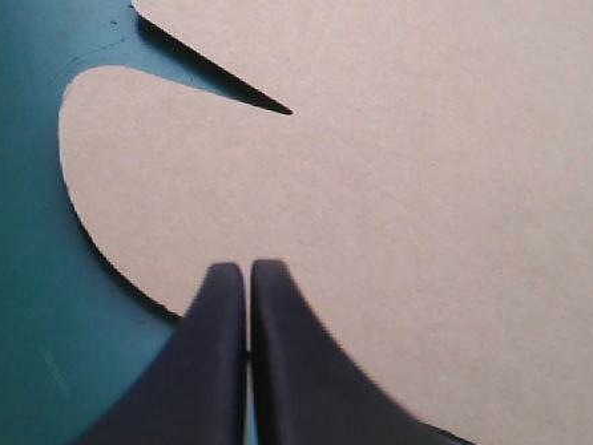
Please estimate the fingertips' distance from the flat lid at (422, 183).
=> about 14.1 cm
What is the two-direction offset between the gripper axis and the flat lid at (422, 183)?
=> right 6.6 cm, then down 3.1 cm
